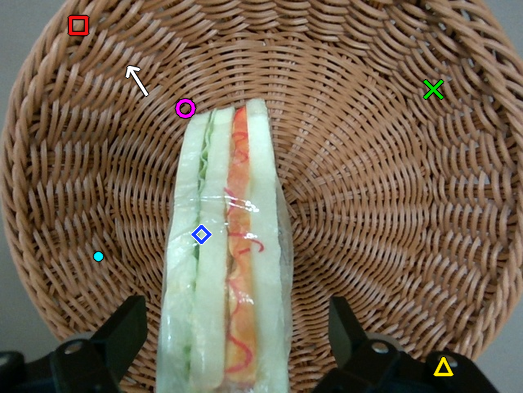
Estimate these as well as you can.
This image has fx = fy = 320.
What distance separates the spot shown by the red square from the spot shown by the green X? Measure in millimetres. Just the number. 186
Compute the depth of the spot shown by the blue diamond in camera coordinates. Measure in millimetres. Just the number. 137
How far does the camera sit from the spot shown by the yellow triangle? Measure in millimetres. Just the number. 94
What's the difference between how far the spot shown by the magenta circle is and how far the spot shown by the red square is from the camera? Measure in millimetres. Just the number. 50
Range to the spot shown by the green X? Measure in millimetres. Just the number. 176
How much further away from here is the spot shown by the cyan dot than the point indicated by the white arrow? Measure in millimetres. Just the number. 35
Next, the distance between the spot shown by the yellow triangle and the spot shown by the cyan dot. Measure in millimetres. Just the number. 207
